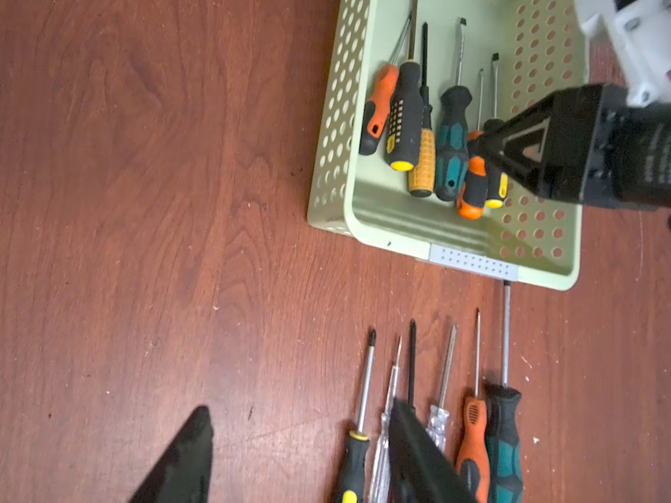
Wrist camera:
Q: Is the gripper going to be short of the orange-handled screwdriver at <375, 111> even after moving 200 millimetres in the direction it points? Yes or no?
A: Yes.
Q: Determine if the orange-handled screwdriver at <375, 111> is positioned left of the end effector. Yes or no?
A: No.
